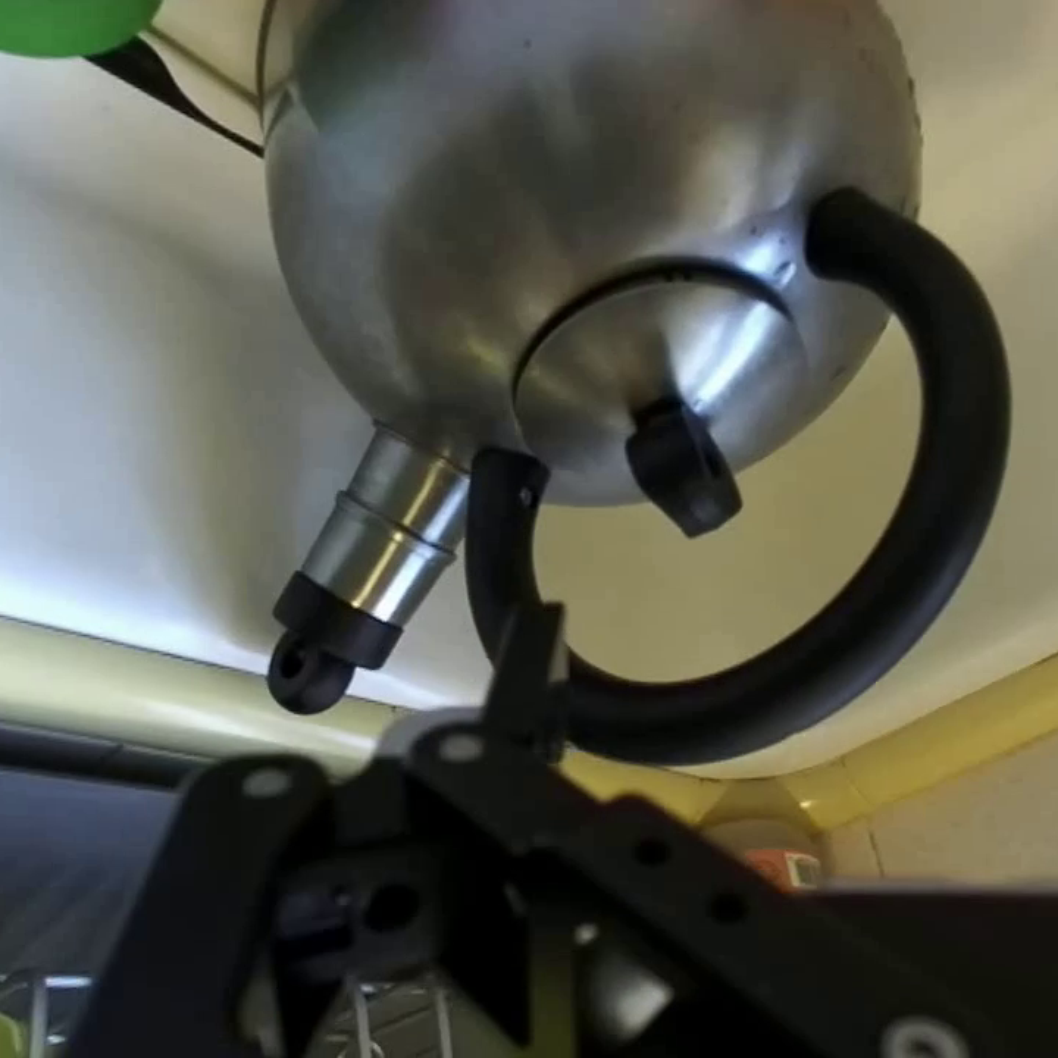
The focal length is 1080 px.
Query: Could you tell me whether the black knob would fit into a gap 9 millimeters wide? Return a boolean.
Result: False
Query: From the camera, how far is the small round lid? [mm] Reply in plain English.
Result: Close to 263 millimeters.
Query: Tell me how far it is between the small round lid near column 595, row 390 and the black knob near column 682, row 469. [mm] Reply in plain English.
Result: My estimate is 30 millimeters.
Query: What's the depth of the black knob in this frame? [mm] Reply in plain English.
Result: That's 253 millimeters.
